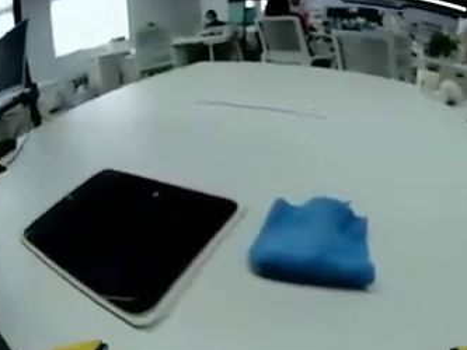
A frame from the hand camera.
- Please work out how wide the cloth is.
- About 94 millimetres.
